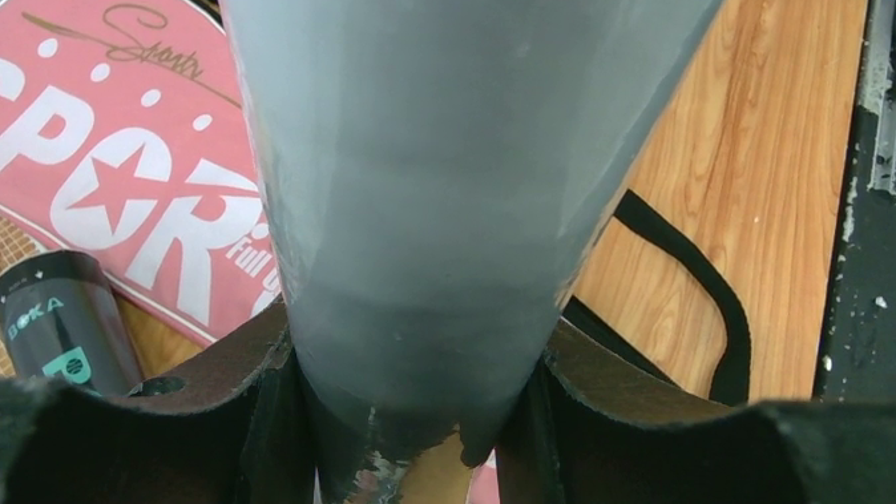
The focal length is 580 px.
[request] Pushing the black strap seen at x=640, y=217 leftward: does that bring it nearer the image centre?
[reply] Yes.
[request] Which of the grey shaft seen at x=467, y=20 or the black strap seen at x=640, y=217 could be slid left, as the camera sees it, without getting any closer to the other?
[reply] The grey shaft.
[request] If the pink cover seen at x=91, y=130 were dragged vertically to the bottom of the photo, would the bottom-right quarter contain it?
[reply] No.
